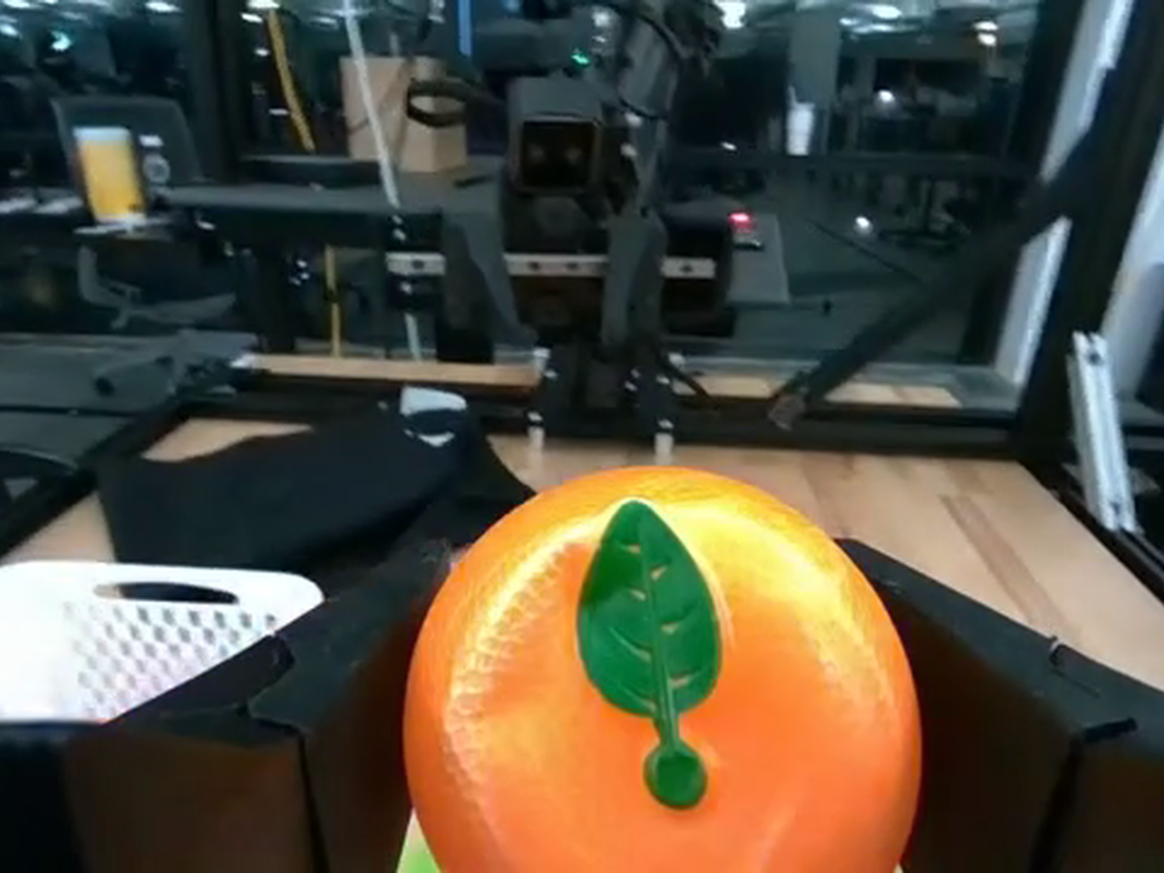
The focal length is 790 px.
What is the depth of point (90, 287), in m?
2.893
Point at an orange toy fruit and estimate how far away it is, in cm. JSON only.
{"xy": [663, 704], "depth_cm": 6.9}
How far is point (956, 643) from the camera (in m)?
0.076
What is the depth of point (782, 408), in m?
0.662
